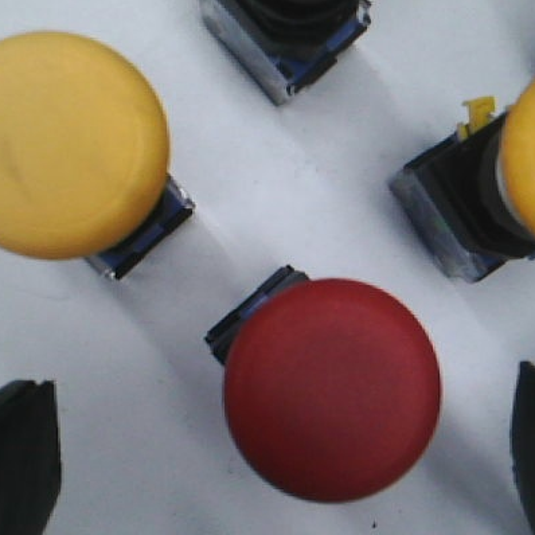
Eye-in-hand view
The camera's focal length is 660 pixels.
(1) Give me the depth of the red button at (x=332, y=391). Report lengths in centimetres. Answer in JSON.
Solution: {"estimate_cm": 11.3}
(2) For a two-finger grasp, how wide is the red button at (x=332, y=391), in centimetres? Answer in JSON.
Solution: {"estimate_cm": 3.8}
